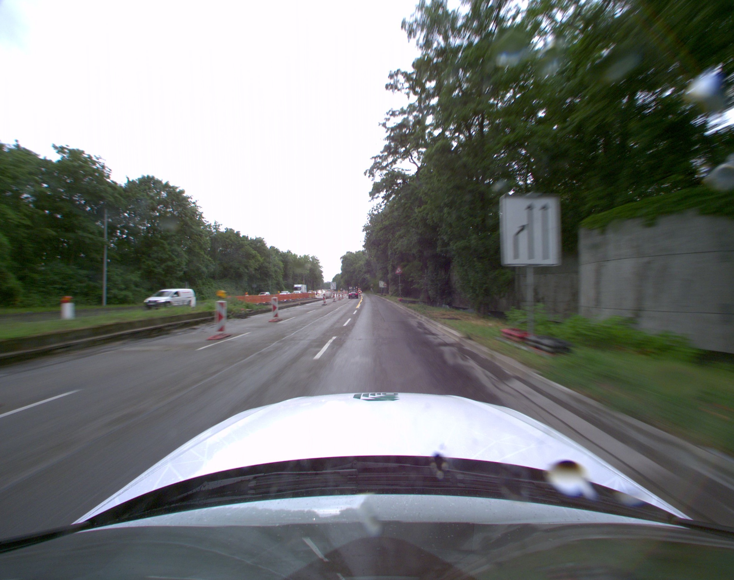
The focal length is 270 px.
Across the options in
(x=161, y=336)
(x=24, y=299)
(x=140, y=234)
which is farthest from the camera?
(x=140, y=234)

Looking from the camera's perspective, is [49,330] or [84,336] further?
[84,336]

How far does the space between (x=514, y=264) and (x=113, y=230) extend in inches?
1694

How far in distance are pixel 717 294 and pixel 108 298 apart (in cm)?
4268

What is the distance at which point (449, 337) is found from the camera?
8727 millimetres

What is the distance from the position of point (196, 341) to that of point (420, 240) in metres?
17.1

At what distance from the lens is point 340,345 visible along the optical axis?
7.62 metres

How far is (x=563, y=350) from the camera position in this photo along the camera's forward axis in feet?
17.6

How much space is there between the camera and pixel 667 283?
291 inches

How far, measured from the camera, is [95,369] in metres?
5.74

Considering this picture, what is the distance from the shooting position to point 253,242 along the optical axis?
6453 centimetres

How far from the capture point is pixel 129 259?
3330 centimetres

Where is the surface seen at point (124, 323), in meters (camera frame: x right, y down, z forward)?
(-9.13, 1.29, 10.13)

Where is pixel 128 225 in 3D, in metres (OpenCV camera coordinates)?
(-28.95, -7.45, 32.72)

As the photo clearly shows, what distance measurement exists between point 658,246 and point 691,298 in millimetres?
1528

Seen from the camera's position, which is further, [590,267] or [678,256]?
[590,267]

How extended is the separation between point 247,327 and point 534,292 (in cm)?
1520

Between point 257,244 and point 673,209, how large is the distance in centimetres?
6697

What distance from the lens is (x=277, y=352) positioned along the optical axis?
22.8 feet

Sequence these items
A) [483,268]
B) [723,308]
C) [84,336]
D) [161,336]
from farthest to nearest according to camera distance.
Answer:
[483,268]
[161,336]
[84,336]
[723,308]

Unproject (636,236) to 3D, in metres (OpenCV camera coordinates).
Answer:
(7.66, -1.48, 7.97)

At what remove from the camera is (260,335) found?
32.2 ft

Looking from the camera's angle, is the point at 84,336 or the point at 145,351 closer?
the point at 145,351
